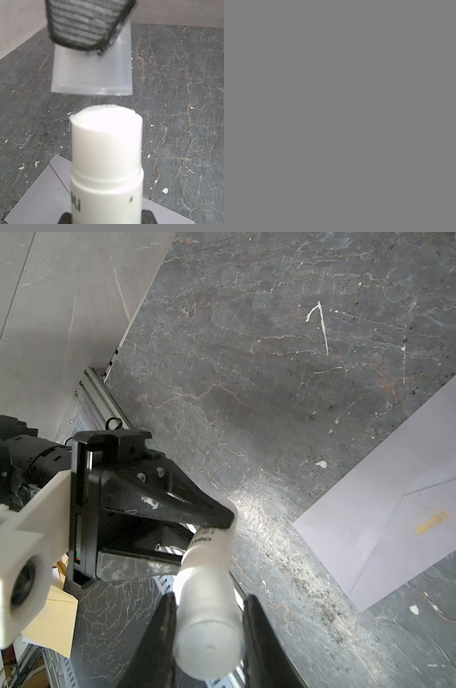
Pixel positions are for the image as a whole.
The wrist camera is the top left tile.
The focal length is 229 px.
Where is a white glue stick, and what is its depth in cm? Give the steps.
Location: (106, 187)
Edge pixels: (70, 209), (142, 208)
Span in pixels = sqrt((142 - 70)**2 + (209 - 208)**2) = 72 px
Actual span ~ 2.3 cm
Distance = focal length * actual span / span in pixels = 229 * 2.3 / 72 = 7.3 cm
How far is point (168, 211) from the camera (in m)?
0.278
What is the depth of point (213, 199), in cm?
28.3
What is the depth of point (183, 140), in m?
0.354
